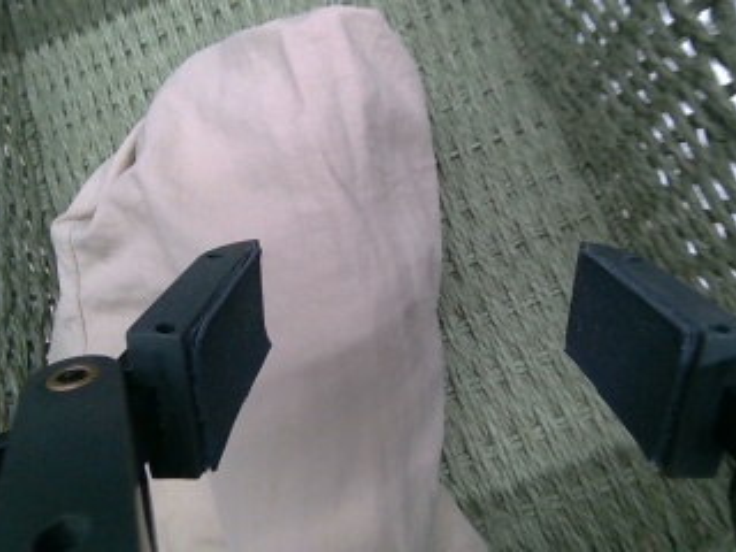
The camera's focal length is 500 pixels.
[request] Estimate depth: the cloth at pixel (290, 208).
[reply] The cloth at pixel (290, 208) lies at roughly 148 mm from the camera.
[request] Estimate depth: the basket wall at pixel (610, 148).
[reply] The basket wall at pixel (610, 148) lies at roughly 193 mm from the camera.
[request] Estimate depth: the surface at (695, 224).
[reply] The surface at (695, 224) lies at roughly 161 mm from the camera.
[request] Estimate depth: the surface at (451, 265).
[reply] The surface at (451, 265) lies at roughly 224 mm from the camera.
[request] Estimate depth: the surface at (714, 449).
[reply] The surface at (714, 449) lies at roughly 74 mm from the camera.
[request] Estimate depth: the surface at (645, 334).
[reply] The surface at (645, 334) lies at roughly 80 mm from the camera.
